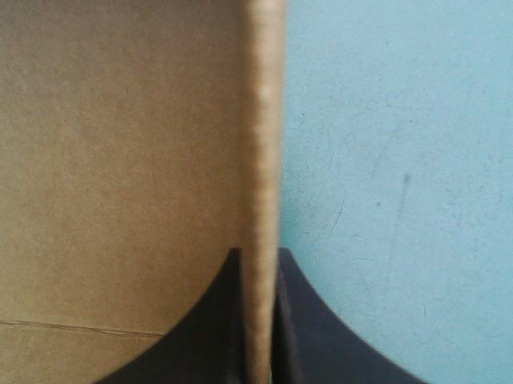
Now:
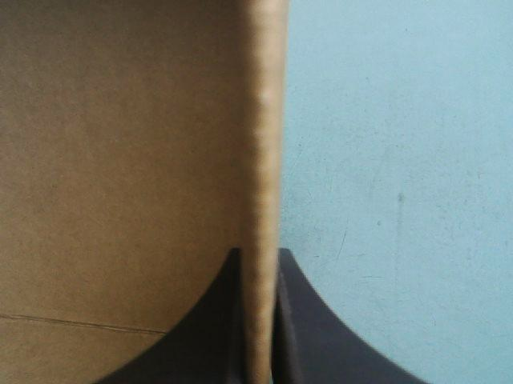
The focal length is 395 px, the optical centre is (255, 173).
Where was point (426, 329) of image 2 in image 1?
[414, 318]
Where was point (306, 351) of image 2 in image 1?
on the gripper
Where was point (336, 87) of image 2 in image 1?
[350, 52]
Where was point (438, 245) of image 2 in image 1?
[441, 232]
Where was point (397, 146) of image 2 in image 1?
[411, 121]
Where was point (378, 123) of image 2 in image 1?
[393, 94]
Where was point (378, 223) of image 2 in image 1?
[378, 204]
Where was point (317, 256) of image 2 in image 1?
[308, 233]
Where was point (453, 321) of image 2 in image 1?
[446, 313]
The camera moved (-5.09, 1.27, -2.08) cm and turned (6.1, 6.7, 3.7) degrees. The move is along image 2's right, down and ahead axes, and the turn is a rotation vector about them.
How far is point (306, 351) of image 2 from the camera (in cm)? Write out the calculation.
Same point in image 1: it moves with the camera, so can't triangulate
Depth by eye ~ 6.9 cm
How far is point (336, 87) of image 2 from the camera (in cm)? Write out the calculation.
Same point in image 1: (350, 52)
Lens distortion: small
With the camera's turn undone = (350, 52) rotated by (-6.1, -6.7, -3.7) degrees = (294, 94)
Parallax in x = 294 - 336 = -42 px
Pixels from centre = 294 - 255 = 39 px
Depth = (focal length * move right - pixels from centre * move ahead) / parallax = (395 * (-5.09) - 39 * (-2.08)) / (-42) = (-2010.55 - (-81.12)) / (-42) = -1929.43 / (-42) = 45.9 cm
